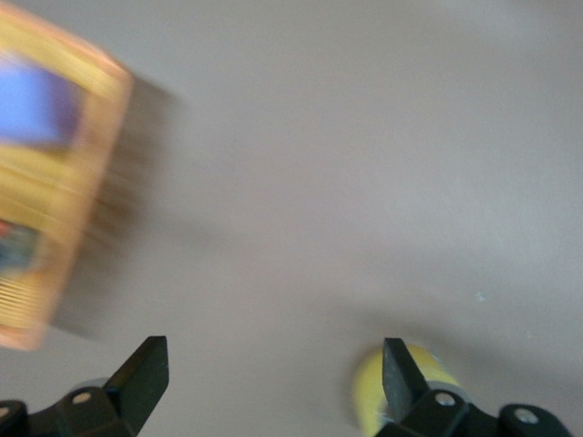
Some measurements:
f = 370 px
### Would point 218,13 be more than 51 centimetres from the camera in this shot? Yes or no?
no

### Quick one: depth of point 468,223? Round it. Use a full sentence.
Looking through the camera, point 468,223 is about 40 centimetres away.

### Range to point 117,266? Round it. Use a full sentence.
In camera coordinates, point 117,266 has a depth of 40 centimetres.

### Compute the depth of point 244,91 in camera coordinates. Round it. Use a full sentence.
Along the camera's viewing axis, point 244,91 is 38 centimetres out.

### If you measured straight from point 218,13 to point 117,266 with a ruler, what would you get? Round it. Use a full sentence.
Measured in 3D, the distance from point 218,13 to point 117,266 is 29 centimetres.

